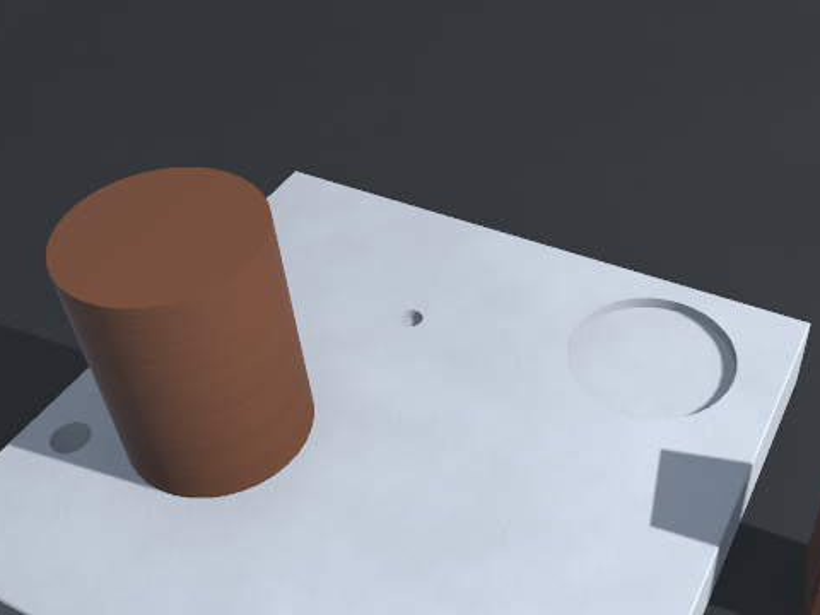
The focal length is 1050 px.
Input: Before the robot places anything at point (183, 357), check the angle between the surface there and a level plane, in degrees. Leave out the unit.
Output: 90
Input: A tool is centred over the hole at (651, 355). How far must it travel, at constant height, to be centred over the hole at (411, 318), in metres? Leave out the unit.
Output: 0.073
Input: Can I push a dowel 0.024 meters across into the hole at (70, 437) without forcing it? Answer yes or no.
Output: no
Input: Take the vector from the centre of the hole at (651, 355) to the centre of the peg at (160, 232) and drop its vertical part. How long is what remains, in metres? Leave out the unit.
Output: 0.123
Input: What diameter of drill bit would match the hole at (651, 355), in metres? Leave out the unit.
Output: 0.049
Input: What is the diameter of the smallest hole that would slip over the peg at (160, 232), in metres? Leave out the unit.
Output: 0.052
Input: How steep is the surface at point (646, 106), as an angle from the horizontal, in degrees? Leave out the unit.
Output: 0
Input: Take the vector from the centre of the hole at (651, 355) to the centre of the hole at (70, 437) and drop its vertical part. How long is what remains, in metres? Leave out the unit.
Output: 0.164
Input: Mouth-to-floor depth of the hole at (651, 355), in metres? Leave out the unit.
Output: 0.004
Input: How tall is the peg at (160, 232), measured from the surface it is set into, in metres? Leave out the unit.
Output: 0.068
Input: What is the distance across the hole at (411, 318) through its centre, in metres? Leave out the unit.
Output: 0.007
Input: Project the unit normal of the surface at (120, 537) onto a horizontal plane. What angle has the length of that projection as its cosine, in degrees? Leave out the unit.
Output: 90
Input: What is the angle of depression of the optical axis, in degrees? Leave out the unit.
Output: 43
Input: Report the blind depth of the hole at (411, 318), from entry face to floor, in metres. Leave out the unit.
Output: 0.003
